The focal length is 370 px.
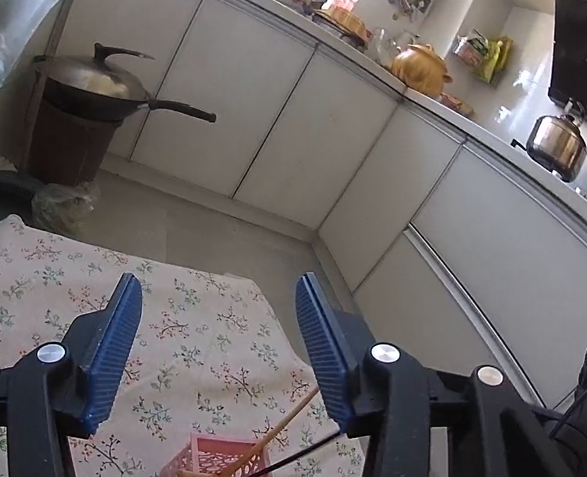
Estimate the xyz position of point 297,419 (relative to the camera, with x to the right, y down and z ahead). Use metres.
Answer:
(0.016, 0.262, 0.492)

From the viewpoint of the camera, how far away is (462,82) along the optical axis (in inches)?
62.09

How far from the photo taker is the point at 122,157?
1139 millimetres

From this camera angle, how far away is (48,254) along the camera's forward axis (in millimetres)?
444

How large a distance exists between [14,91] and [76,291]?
701 mm

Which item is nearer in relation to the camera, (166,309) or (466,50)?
(166,309)

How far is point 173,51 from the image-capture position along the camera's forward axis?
0.974 meters

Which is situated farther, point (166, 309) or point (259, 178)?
point (259, 178)

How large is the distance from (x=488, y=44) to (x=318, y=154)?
3.429ft

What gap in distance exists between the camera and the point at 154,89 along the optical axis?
1.028 meters

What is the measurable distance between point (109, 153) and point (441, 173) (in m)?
1.086

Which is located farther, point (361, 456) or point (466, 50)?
point (466, 50)

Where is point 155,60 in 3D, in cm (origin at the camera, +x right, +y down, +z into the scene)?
(-40.7, -53.9, 97.1)

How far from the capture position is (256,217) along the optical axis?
1.448m

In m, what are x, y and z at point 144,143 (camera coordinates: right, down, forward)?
(-0.492, -0.314, 1.131)

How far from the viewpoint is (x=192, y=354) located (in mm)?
473

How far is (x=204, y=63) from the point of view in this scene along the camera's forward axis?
1029 millimetres

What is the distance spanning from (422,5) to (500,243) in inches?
56.13

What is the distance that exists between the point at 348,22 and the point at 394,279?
960mm

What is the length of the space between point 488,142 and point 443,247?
1.051 ft

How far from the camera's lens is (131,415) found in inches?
13.94

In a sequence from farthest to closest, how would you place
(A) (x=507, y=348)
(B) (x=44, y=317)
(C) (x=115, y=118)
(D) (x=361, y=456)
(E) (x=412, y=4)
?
1. (E) (x=412, y=4)
2. (C) (x=115, y=118)
3. (A) (x=507, y=348)
4. (D) (x=361, y=456)
5. (B) (x=44, y=317)

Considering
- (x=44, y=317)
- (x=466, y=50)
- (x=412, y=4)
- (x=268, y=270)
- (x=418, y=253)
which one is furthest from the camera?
(x=412, y=4)
